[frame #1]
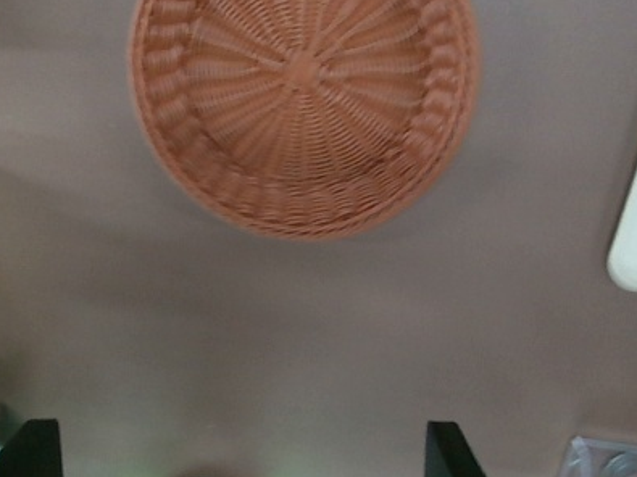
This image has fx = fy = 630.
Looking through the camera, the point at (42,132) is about 61 cm away.
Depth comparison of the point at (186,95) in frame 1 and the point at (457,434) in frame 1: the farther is the point at (186,95) in frame 1.
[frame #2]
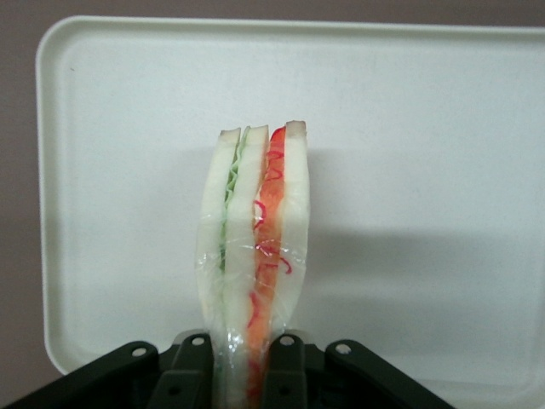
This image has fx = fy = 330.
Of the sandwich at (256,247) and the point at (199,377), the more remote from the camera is the sandwich at (256,247).
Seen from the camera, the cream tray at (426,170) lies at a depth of 23 cm.
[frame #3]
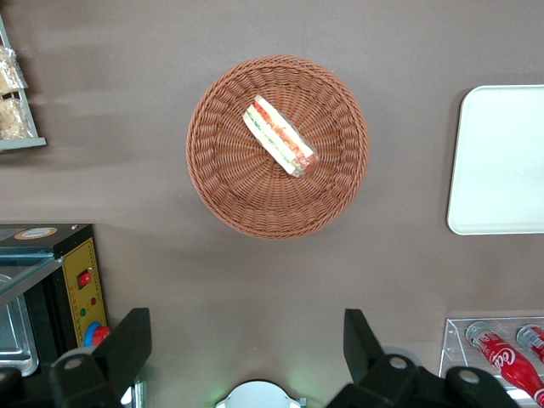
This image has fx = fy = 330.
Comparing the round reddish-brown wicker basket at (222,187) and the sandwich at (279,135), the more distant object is the round reddish-brown wicker basket.
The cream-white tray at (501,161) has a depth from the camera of 59 cm.
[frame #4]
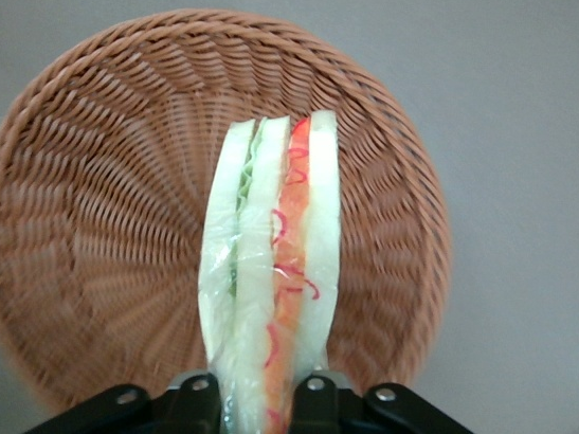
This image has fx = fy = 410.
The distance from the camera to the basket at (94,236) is 29 cm.
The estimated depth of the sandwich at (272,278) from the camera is 13 cm.
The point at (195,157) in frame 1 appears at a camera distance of 57 cm.
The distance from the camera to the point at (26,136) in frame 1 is 61 cm.
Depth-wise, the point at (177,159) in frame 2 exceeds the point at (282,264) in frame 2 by 11 cm.
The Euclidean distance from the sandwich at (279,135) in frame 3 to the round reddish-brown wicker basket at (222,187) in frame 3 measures 16 cm.
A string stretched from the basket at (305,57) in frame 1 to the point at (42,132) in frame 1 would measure 27 cm.
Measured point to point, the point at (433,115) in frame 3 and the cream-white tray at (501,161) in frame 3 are 16 cm apart.
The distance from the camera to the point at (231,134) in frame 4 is 16 cm.
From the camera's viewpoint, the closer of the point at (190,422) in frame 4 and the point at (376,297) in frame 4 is the point at (190,422) in frame 4.
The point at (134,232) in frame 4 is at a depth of 29 cm.
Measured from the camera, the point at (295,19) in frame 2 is 23 cm away.
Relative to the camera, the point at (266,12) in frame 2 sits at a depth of 23 cm.
